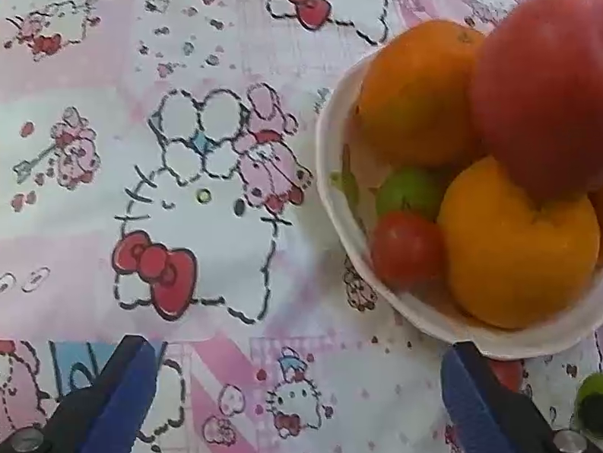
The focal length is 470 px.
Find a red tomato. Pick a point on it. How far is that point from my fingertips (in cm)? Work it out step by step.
Where the fingertips would meet: pixel (296, 345), depth ≈ 13.1 cm
Red tomato: pixel (406, 242), depth ≈ 19.5 cm
Forward = object depth - fingertip depth = 19.5 - 13.1 = 6.4 cm
Right of the fingertips ≈ 4.6 cm
Down from the fingertips ≈ -2.7 cm
Distance = √(forward² + right² + down²) = √(6.4² + 4.6² + (-2.7)²) = 8.3 cm
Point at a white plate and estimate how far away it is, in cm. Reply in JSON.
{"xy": [579, 321], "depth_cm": 20.6}
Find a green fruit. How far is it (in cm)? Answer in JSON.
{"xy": [410, 187], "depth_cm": 22.1}
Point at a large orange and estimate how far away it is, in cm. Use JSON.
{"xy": [520, 263], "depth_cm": 17.6}
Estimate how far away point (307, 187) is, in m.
0.236
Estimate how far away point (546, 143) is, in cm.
14.8
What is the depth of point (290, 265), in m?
0.214
